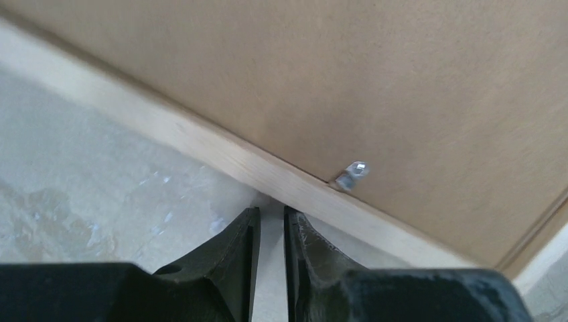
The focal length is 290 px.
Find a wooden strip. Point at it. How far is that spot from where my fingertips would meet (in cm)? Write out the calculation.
Where the fingertips would meet: pixel (273, 212), depth: about 14.8 cm
Wooden strip: pixel (89, 85), depth: about 12.1 cm
Forward = object depth - fingertip depth = 12.1 - 14.8 = -2.7 cm
Right of the fingertips: about -7.7 cm
Down from the fingertips: about -5.8 cm
Straight-line distance = sqrt(forward^2 + right^2 + down^2) = sqrt((-2.7)^2 + (-7.7)^2 + (-5.8)^2) = 10.0 cm
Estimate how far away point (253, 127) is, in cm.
13.4
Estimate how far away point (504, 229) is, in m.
0.164
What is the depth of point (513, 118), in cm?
14.1
